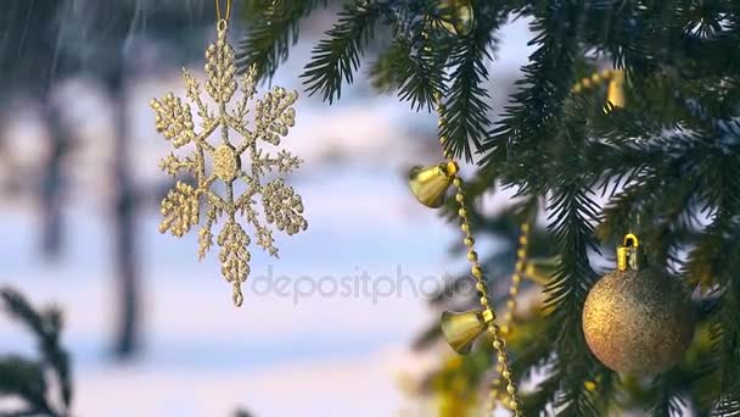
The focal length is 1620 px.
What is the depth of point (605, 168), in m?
0.634
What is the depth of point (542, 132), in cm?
65.3
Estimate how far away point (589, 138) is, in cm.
64.4
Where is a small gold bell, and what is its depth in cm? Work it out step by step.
Location: (465, 328)
Edges: (444, 338), (492, 313)
Size in the image = sqrt((492 - 444)^2 + (338 - 313)^2) = 54 px
True size: about 2.3 cm
Depth = focal length * true size / size in the image = 1620 * 2.3 / 54 = 69.0 cm
